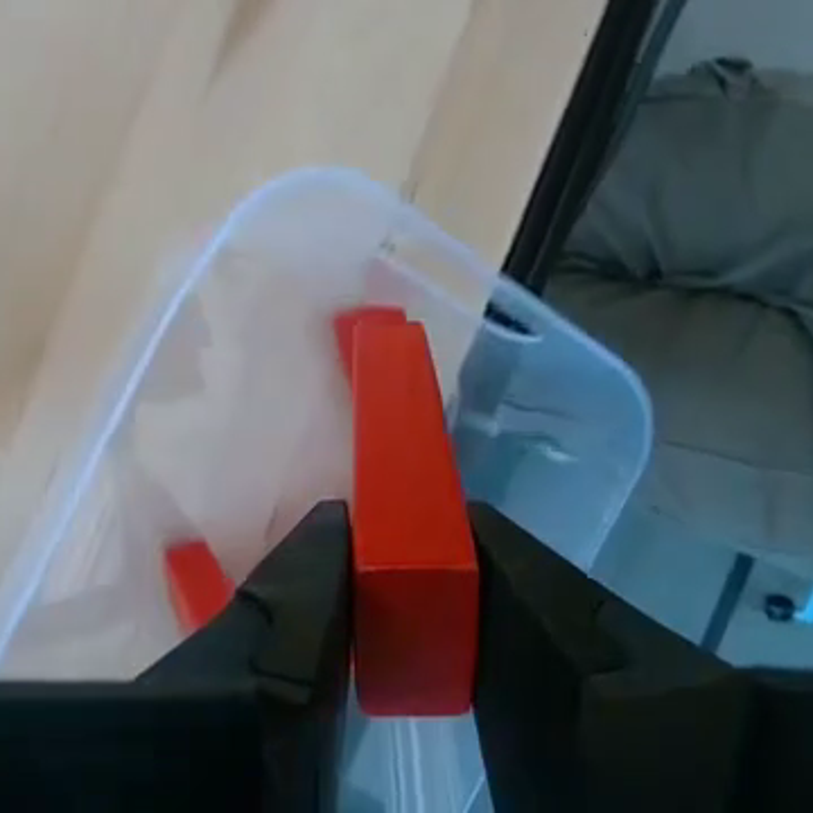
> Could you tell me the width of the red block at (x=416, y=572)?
0.6 inches.
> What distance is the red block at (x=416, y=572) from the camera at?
3.3 inches.
